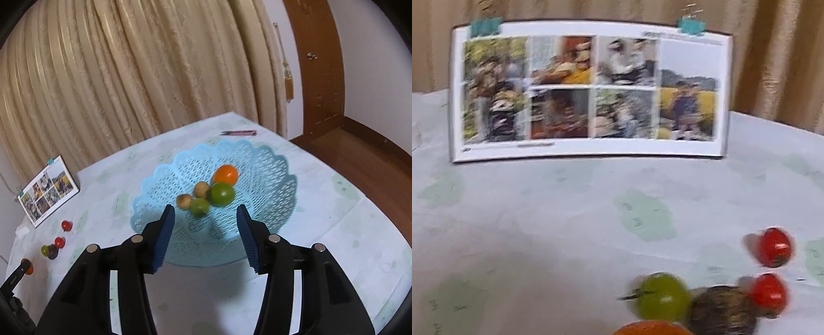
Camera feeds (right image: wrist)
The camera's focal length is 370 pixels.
Which one is closer to the lens, point x=557, y=251 or the dark round fruit at x=723, y=316, in this image?
the dark round fruit at x=723, y=316

What is the distance between the camera and the green fruit at x=661, y=295?
18.6 centimetres

How far into the scene is point x=502, y=149, counting from the camera?
36.4 centimetres

